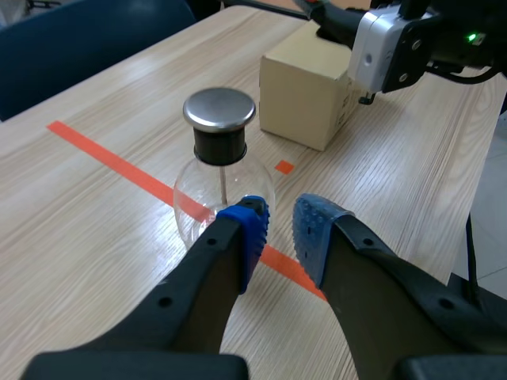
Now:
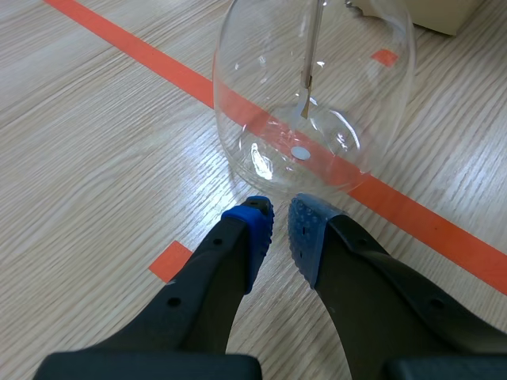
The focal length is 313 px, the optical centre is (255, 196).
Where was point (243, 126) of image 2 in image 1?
[194, 218]
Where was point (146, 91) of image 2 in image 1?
[131, 198]
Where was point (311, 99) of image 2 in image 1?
[236, 198]
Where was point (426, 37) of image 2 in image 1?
[307, 152]
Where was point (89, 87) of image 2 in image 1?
[91, 196]
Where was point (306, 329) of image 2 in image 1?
[231, 337]
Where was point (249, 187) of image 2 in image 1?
hidden
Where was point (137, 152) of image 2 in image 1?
[128, 240]
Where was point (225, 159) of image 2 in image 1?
[183, 242]
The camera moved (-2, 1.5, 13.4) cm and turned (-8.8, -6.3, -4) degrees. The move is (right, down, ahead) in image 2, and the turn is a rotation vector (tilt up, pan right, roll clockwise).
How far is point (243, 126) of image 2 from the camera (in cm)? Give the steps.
Match in image 1: (194, 218)
Lens distortion: small
Corrected for the turn = (194, 218) rotated by (8.8, 6.3, 4) degrees = (229, 167)
Shift in y = 167 − 126 = 41 px
Pixels from centre = 167 − 196 = -29 px
Depth = (focal length × move down − pixels from centre × move ahead) ÷ shift = (313 × 1.5 − (-29) × 13.4) ÷ 41 = (469.5 − (-388.6)) ÷ 41 = 858.1 ÷ 41 = 20.9 cm
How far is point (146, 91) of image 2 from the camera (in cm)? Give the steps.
Match in image 1: (131, 198)
Lens distortion: small
Corrected for the turn = (131, 198) rotated by (8.8, 6.3, 4) degrees = (170, 143)
Shift in y = 143 − 91 = 52 px
Pixels from centre = 143 − 196 = -53 px
Depth = (focal length × move down − pixels from centre × move ahead) ÷ shift = (313 × 1.5 − (-53) × 13.4) ÷ 52 = (469.5 − (-710.2)) ÷ 52 = 1179.7 ÷ 52 = 22.7 cm
